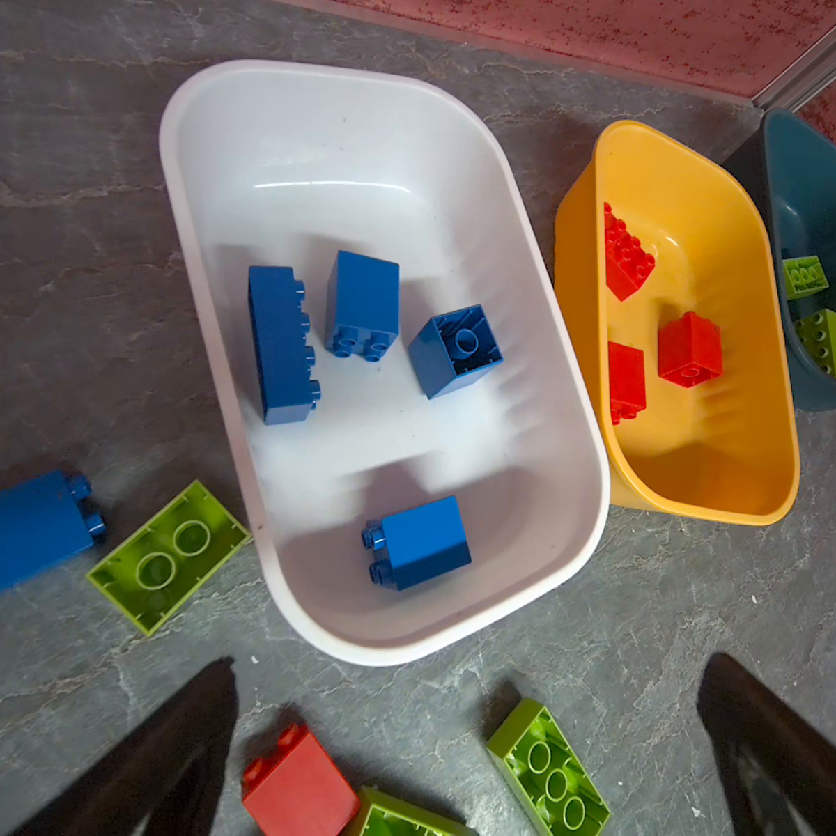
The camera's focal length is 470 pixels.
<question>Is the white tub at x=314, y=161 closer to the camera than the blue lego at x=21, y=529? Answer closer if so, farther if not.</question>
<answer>farther</answer>
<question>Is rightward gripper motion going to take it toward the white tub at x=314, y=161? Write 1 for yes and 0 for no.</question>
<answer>0</answer>
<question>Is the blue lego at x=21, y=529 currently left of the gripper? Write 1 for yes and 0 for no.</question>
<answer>1</answer>
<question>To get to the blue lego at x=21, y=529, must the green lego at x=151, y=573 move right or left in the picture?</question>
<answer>left</answer>
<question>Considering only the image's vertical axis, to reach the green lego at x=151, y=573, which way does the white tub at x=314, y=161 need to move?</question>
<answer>down</answer>
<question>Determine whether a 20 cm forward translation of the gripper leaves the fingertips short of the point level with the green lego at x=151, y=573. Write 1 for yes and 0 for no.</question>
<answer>0</answer>
